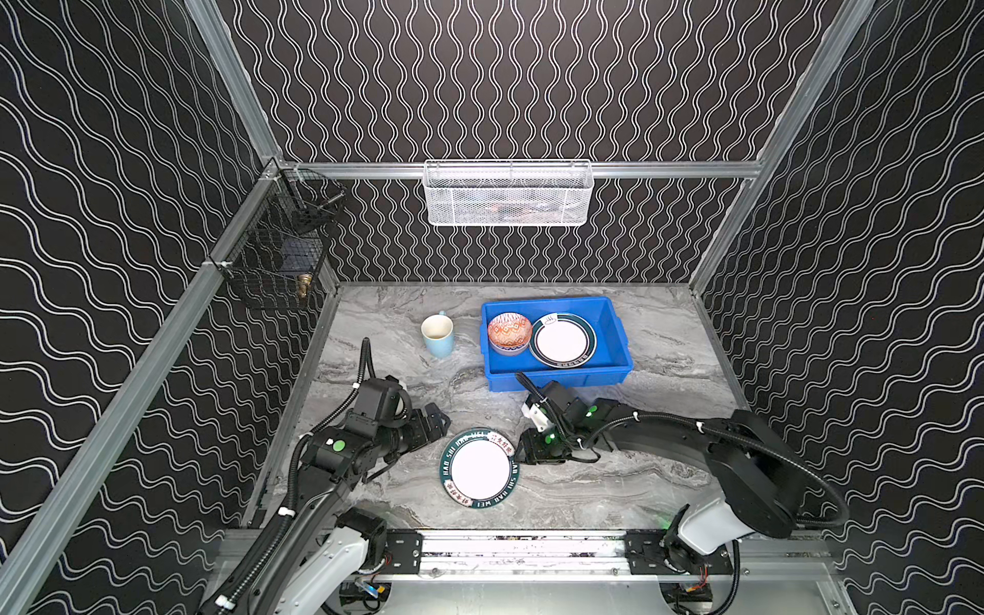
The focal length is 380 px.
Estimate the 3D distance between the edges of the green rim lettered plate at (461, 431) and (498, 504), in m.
0.18
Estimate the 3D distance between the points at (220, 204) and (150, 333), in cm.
30.7
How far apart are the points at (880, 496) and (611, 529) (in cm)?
45.7
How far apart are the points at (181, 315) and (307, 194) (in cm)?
49.7
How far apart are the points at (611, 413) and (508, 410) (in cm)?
37.1
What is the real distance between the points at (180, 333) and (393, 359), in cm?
49.1
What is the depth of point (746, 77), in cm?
81.7
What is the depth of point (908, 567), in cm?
60.5
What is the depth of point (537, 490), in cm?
83.8
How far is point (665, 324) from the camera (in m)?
1.14
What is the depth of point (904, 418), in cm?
60.5
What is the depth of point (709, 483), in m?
0.84
